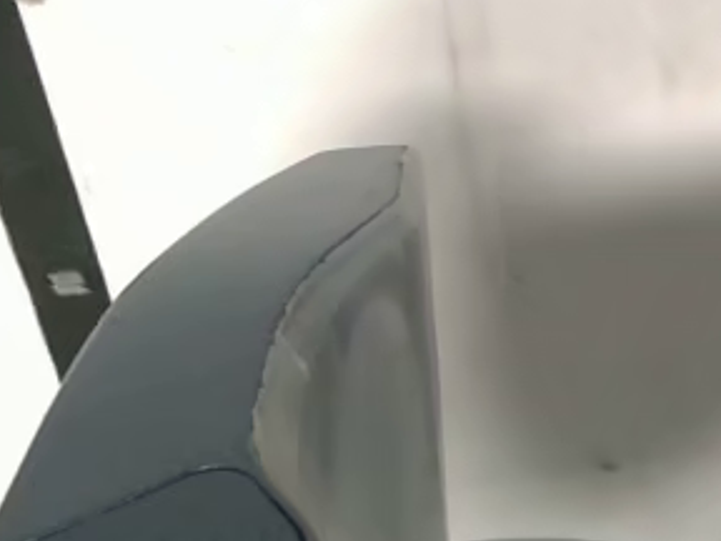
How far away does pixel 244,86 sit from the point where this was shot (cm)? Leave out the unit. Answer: 21.7
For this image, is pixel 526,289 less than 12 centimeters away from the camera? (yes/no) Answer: no
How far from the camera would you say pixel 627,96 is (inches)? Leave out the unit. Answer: 8.3
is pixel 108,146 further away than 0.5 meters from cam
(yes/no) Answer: no
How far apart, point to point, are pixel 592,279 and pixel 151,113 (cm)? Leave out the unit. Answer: 11.0
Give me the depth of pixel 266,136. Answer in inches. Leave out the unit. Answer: 8.7
